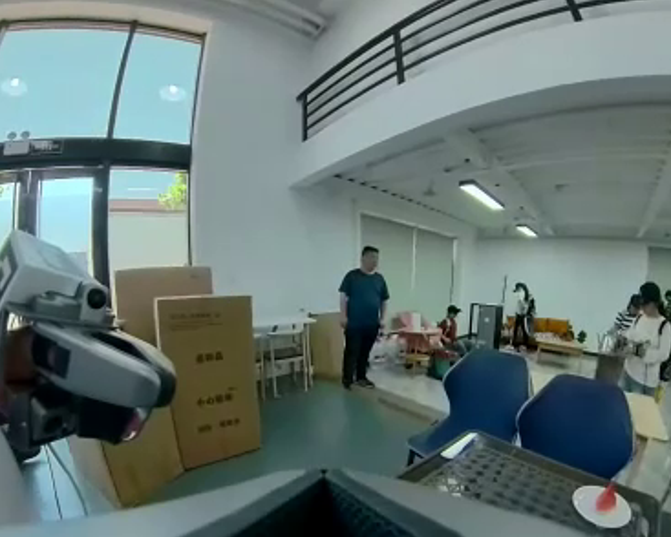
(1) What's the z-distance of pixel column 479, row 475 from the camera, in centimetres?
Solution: Pixel column 479, row 475 sits about 52.8 cm away.
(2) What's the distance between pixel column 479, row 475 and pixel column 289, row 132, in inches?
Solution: Estimated: 154.1 in.
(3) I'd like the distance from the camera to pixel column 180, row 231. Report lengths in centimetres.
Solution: I'd estimate 290.4 cm.
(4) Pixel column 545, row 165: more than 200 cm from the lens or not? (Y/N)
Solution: Y
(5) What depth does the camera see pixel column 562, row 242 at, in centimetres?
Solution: Roughly 506.2 cm.
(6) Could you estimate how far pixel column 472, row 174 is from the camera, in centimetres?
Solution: Roughly 340.5 cm.
